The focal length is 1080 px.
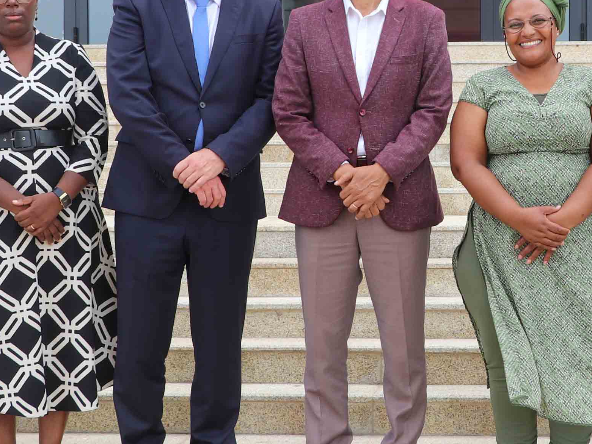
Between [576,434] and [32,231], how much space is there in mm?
1935

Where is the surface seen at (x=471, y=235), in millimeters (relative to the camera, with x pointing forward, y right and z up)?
(3678, 605, -48)

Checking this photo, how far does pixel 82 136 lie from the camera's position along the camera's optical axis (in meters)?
3.89

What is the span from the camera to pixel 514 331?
350 cm

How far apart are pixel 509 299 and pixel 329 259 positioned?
62 cm

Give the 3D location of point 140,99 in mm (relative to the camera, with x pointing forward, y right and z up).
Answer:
(3707, -506, 407)

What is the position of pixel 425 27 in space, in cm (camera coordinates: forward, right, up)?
(367, 44, 67)

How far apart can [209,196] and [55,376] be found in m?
0.83

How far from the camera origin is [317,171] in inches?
141

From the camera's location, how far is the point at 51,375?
3.83 metres

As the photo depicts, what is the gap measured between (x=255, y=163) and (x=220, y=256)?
35 cm

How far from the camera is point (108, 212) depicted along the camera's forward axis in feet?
19.5

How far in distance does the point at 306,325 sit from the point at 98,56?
450 cm

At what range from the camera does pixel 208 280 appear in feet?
12.3

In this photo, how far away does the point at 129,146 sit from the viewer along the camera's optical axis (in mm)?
3789

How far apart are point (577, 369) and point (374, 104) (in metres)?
1.11

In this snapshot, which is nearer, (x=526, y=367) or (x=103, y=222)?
(x=526, y=367)

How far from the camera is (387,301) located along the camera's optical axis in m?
3.64

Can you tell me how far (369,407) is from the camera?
13.6 ft
